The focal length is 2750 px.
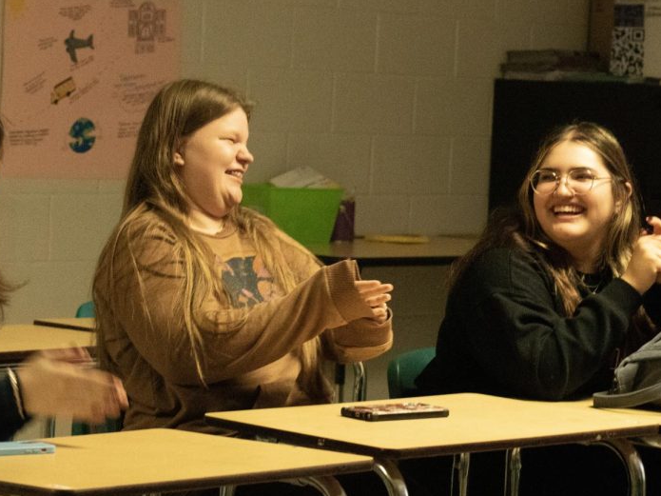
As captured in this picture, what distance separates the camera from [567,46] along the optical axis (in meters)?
10.8

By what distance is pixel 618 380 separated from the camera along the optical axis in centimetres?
509

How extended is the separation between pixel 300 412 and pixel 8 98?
3.76m

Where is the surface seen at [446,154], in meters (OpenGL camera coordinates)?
(0.43, 0.35, -10.24)

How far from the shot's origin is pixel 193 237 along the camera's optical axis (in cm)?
498

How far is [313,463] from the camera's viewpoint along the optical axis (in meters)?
3.94

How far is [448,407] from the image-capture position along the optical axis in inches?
195

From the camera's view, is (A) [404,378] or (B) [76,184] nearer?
(A) [404,378]

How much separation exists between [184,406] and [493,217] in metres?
1.04

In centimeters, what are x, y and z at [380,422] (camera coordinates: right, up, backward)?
(8, -29, -459)

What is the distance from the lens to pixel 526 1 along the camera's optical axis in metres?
10.5

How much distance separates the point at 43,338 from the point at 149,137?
4.94 ft

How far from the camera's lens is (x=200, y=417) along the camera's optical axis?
16.0ft

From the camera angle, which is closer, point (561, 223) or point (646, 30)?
point (561, 223)

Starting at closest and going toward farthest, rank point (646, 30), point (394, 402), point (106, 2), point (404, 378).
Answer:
1. point (394, 402)
2. point (404, 378)
3. point (106, 2)
4. point (646, 30)

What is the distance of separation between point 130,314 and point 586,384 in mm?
1097

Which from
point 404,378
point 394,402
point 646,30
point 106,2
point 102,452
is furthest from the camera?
point 646,30

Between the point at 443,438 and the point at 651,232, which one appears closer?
the point at 443,438

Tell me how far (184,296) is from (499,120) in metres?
5.72

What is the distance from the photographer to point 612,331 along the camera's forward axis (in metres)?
5.22

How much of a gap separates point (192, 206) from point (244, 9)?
4.12 m

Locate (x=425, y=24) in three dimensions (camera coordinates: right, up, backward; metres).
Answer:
(0.35, 0.82, -10.05)

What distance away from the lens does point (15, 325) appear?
7.52 metres
